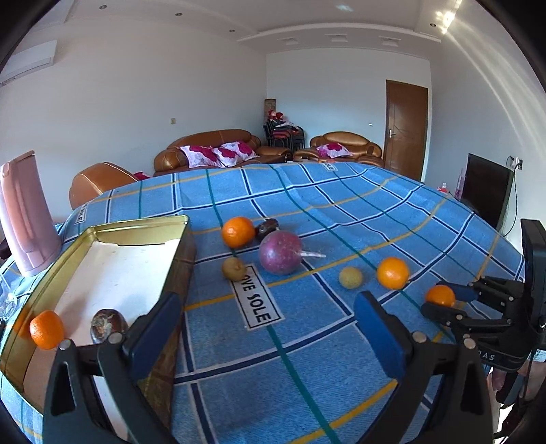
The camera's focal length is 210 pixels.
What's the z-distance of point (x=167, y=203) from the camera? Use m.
0.385
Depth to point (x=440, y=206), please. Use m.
0.328
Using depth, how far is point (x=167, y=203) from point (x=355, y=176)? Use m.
0.464
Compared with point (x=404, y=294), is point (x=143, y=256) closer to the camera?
no
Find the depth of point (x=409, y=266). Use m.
0.241
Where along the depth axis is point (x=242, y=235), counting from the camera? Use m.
0.276
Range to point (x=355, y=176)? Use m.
0.507
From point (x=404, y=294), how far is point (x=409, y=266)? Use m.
0.064
